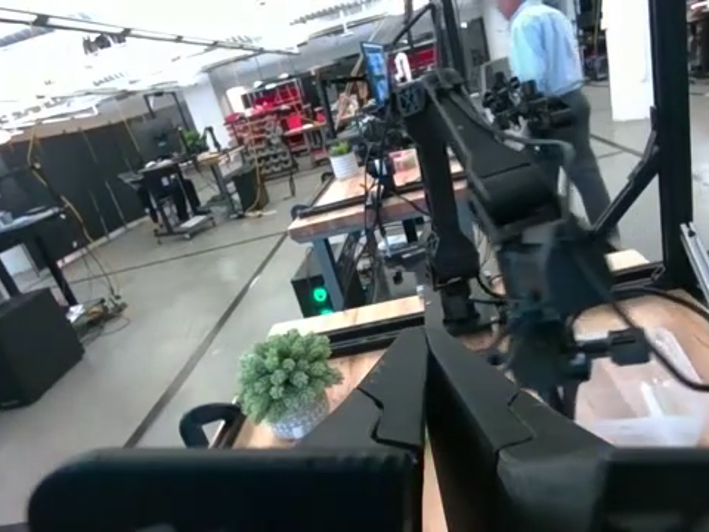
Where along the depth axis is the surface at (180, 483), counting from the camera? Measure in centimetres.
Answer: 3.6 cm
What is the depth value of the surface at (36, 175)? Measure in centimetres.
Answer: 352.4 cm
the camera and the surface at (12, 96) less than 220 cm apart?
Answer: No
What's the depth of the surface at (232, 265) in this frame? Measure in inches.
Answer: 156.1 in
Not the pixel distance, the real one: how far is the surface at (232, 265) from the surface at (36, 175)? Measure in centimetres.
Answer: 148.3 cm
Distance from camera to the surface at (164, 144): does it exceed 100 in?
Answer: Yes
